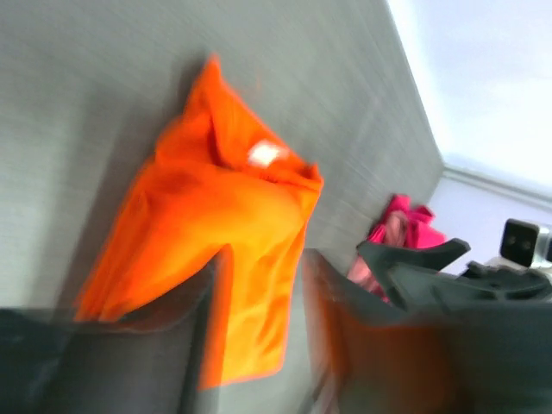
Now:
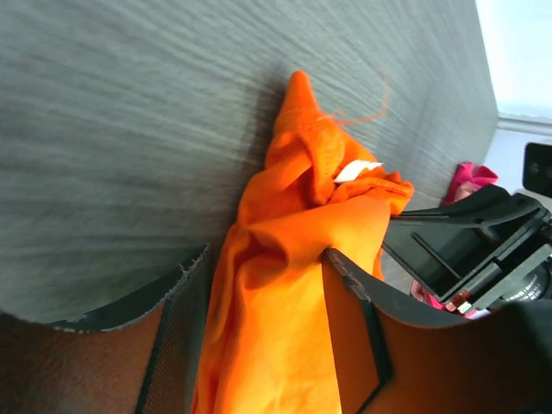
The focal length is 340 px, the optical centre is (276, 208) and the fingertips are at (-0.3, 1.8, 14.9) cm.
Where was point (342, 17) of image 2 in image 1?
[263, 29]
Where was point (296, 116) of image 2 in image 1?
[208, 96]
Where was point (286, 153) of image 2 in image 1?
[200, 118]
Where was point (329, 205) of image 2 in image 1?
[238, 172]
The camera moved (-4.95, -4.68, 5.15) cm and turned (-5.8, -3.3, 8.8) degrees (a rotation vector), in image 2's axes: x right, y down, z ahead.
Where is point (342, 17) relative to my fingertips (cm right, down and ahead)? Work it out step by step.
In image 1: (263, 29)
Lens distortion: small
With the camera's turn undone = (263, 29) rotated by (5.8, 3.3, -8.8) degrees = (251, -14)
Disparity in x = 251 - 342 = -91 px
Pixels from centre = 251 - 276 = -25 px
Depth = (focal length × move right - pixels from centre × move ahead) / disparity = (340 × (-4.95) - (-25) × 5.15) / (-91) = (-1683 - (-128.75)) / (-91) = -1554.25 / (-91) = 17.1 cm
Right of the camera ≈ 3.3 cm
Down from the camera ≈ -9.8 cm
From the fingertips = (right, down, depth) - fingertips = (3.3, -9.8, 17.1) - (-0.3, 1.8, 14.9) = (3.6, -11.6, 2.2) cm
Between the fingers? no
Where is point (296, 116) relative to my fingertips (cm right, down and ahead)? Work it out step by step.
In image 1: (208, 96)
Lens distortion: small
With the camera's turn undone = (208, 96) rotated by (5.8, 3.3, -8.8) degrees = (207, 69)
Disparity in x = 207 - 296 = -89 px
Pixels from centre = 207 - 276 = -69 px
Depth = (focal length × move right - pixels from centre × move ahead) / disparity = (340 × (-4.95) - (-69) × 5.15) / (-89) = (-1683 - (-355.35)) / (-89) = -1327.65 / (-89) = 14.9 cm
Right of the camera = (x - centre x) × depth / focal length = (296 - 276) × 14.9 / 340 = 0.9 cm
Down from the camera = (y - centre y) × depth / focal length = (116 - 208) × 14.9 / 340 = -4.0 cm
From the fingertips = (right, down, depth) - fingertips = (0.9, -4.0, 14.9) - (-0.3, 1.8, 14.9) = (1.2, -5.8, 0.0) cm
Between the fingers? no
